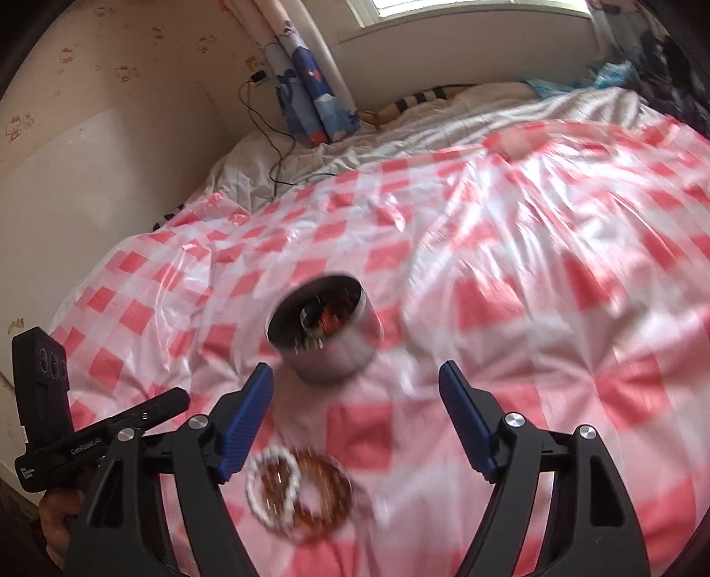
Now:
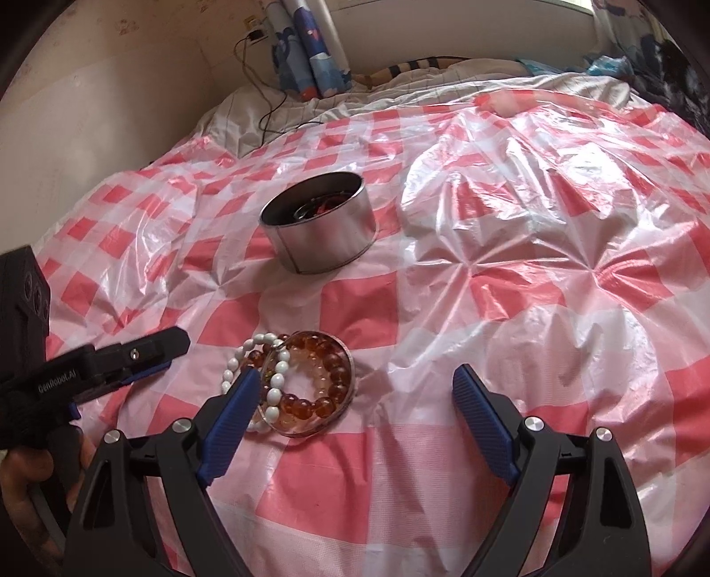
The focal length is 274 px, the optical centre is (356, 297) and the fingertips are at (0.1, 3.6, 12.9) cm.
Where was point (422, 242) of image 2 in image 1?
[421, 364]
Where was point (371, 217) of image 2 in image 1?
[375, 323]
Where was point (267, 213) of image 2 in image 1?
[274, 321]
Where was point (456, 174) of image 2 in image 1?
[461, 262]
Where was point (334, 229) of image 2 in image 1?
[337, 350]
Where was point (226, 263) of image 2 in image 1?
[242, 354]
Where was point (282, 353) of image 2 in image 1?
[294, 472]
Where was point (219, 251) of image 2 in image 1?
[235, 340]
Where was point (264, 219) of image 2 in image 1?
[271, 330]
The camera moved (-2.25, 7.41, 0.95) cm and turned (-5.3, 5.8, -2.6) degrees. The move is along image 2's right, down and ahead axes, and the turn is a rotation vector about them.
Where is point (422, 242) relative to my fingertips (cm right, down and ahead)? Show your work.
Same point in image 1: (421, 364)
Lens distortion: small
With the camera's turn undone = (421, 364) rotated by (5.3, -5.8, 2.6) degrees = (389, 339)
Parallax in y = 339 − 242 = 97 px
Pixels from centre = 339 − 297 = 42 px
Depth = (focal length × move down − pixels from centre × move ahead) ÷ parallax = (274 × 7.41 − 42 × 0.95) ÷ 97 = (2030.34 − 39.9) ÷ 97 = 1990.44 ÷ 97 = 20.5 cm
Right of the camera ≈ 5.1 cm
Down from the camera ≈ -4.3 cm
Offset = (right, down, depth) − fingertips = (5.1, -4.3, 20.5) − (0.1, 3.6, 12.9) = (5.0, -7.9, 7.6) cm
Is that point where the fingertips would close? no
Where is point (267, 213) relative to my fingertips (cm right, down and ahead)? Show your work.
Same point in image 1: (274, 321)
Lens distortion: too large to triangulate
Estimated depth ≈ 24.0 cm
Right of the camera ≈ -8.4 cm
Down from the camera ≈ -8.0 cm
Offset = (right, down, depth) − fingertips = (-8.4, -8.0, 24.0) − (0.1, 3.6, 12.9) = (-8.5, -11.6, 11.1) cm
Is that point where the fingertips would close? no
